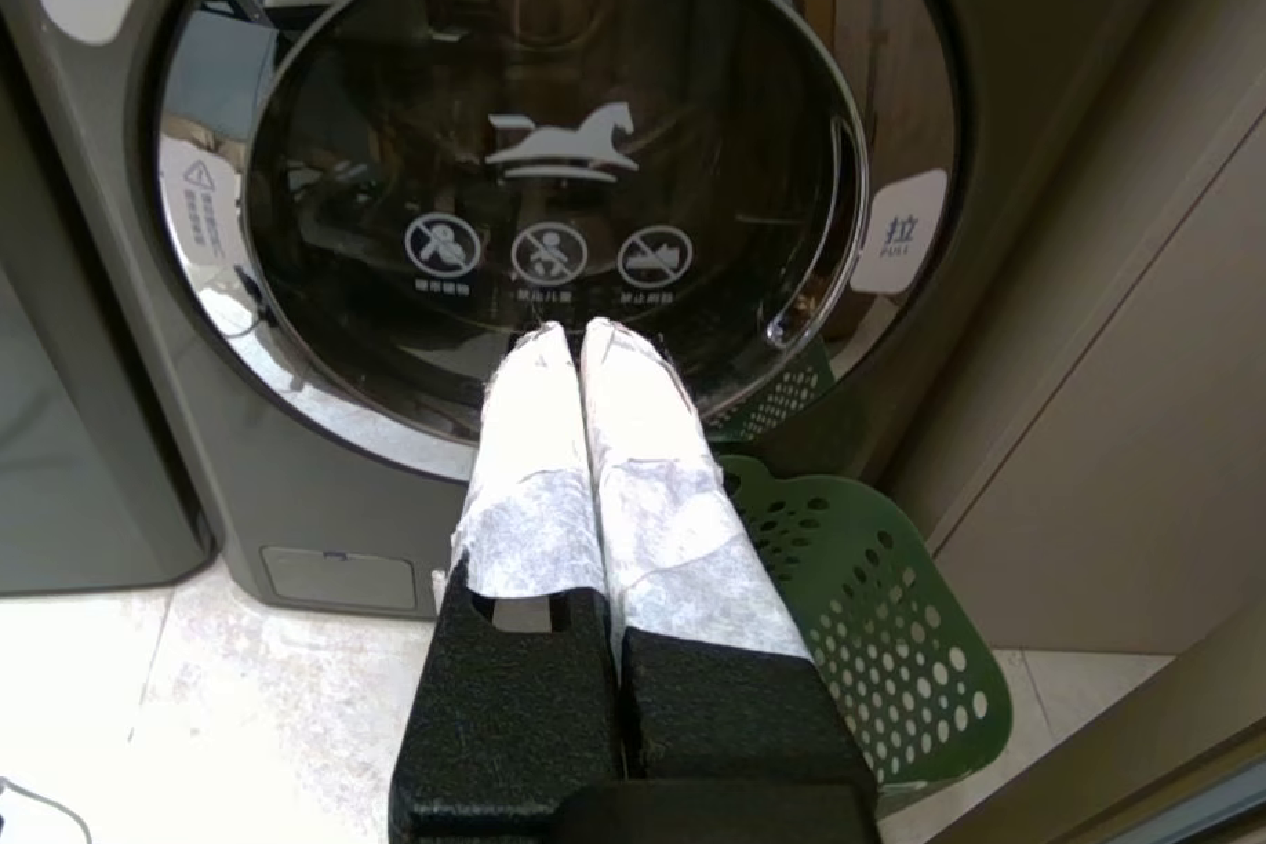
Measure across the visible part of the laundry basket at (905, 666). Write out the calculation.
Physical size ≈ 26.8 cm
Opposite edges: (814, 476), (959, 779)
Size in the image = √((959 − 814)² + (779 − 476)²) = 336 px
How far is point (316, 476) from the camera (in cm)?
83.4
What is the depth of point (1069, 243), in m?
0.645
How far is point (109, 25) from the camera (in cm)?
51.4
